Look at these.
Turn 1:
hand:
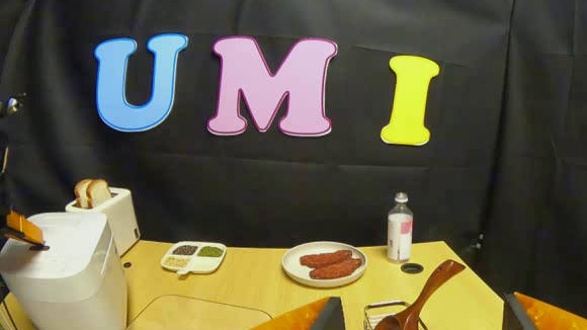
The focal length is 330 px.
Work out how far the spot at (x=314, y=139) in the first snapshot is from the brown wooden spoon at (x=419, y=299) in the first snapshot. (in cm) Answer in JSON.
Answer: {"value_cm": 64.2}
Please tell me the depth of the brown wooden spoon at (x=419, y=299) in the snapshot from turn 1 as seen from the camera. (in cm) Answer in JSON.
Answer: {"value_cm": 39.0}
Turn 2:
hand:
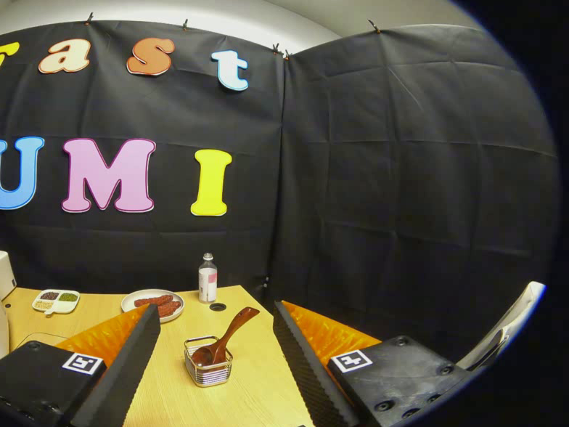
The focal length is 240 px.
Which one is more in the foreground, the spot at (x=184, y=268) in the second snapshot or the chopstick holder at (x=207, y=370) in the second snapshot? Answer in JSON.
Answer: {"value": "chopstick holder at (x=207, y=370) in the second snapshot"}
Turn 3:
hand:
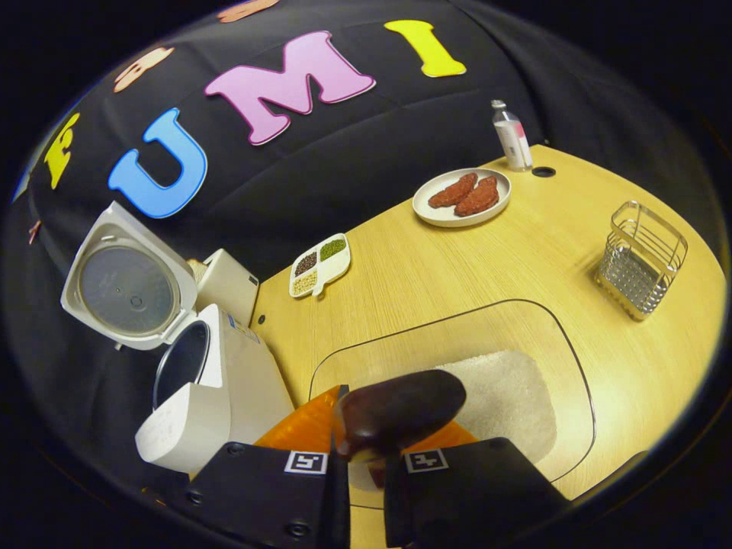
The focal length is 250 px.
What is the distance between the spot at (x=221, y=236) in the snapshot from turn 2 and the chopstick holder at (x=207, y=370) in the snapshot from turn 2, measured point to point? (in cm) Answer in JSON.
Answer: {"value_cm": 72.2}
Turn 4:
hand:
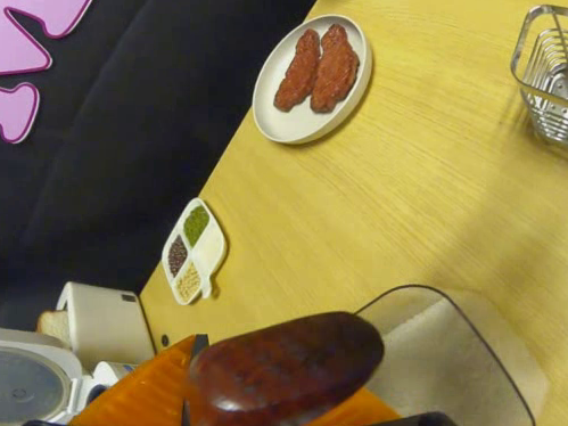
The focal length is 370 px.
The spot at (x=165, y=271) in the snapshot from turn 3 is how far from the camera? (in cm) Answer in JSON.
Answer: {"value_cm": 28.1}
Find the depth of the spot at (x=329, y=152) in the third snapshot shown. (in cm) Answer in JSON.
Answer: {"value_cm": 54.8}
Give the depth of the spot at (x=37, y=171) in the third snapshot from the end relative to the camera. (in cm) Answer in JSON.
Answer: {"value_cm": 45.0}
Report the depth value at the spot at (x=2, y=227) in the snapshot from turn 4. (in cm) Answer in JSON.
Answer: {"value_cm": 54.9}
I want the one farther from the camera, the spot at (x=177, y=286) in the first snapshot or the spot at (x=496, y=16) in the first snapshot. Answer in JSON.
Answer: {"value": "spot at (x=496, y=16) in the first snapshot"}
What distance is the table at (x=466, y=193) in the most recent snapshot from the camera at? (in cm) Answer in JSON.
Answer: {"value_cm": 30.5}
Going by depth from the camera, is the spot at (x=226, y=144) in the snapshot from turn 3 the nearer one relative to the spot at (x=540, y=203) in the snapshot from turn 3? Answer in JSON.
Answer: {"value": false}
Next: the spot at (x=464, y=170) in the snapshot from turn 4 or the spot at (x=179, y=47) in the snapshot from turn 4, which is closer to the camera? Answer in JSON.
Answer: {"value": "spot at (x=464, y=170) in the snapshot from turn 4"}
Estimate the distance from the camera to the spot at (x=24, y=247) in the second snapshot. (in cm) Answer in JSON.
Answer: {"value_cm": 42.9}
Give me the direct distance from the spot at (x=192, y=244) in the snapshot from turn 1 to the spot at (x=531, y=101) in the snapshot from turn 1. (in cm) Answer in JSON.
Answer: {"value_cm": 116.7}
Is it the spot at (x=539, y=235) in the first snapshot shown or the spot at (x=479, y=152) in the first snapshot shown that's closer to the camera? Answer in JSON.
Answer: {"value": "spot at (x=539, y=235) in the first snapshot shown"}
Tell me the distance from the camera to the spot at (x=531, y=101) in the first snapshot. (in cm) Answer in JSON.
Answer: {"value_cm": 83.3}
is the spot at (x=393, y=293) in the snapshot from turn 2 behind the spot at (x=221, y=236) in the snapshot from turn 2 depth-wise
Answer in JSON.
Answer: {"value": false}
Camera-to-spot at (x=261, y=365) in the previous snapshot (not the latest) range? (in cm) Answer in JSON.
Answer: {"value_cm": 28.1}
